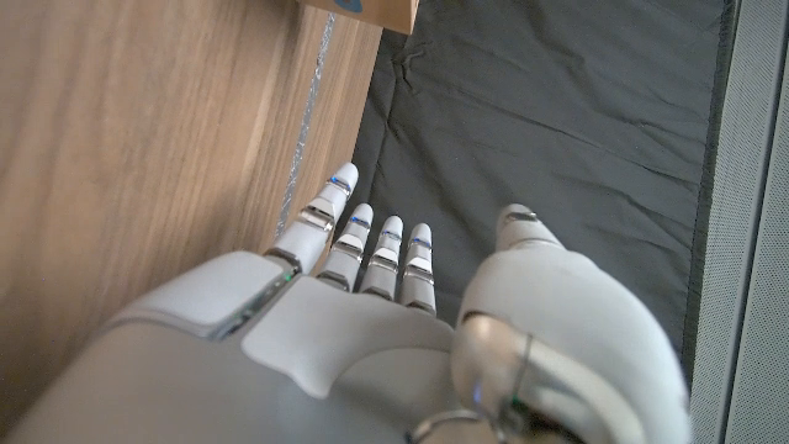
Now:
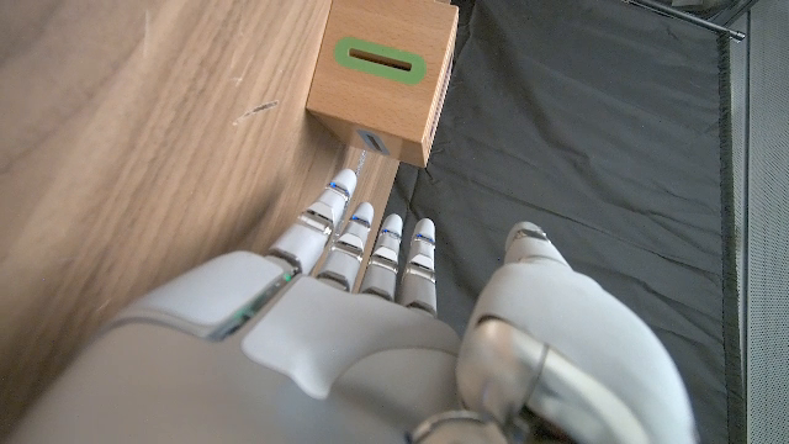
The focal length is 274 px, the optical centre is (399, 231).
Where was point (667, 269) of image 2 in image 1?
[651, 181]
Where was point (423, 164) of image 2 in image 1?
[410, 26]
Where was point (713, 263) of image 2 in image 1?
[693, 172]
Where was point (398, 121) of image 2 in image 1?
out of view
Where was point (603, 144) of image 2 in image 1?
[601, 45]
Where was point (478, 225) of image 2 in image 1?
[465, 142]
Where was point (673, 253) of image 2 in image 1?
[658, 164]
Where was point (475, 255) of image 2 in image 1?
[461, 176]
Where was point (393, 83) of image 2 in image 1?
out of view
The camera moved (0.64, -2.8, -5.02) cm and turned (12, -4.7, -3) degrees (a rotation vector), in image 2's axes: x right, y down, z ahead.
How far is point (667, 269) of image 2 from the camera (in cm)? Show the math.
Match in image 1: (651, 181)
Lens distortion: small
With the camera's turn undone = (651, 181) rotated by (-12, 4.7, 3) degrees = (693, 252)
Shift in x = 693 - 667 = 26 px
Pixels from centre = 693 - 399 = 294 px
Depth = (focal length · move right - pixels from centre · move ahead) / shift = (274 · 0.64 - 294 · (-5.02)) / 26 = (175.36 - (-1475.88)) / 26 = 1651.24 / 26 = 63.5 cm
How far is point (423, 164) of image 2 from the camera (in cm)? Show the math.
Match in image 1: (410, 26)
Lens distortion: small, but non-square pixels can throw off triangulation
Depth ≈ 25.6 cm
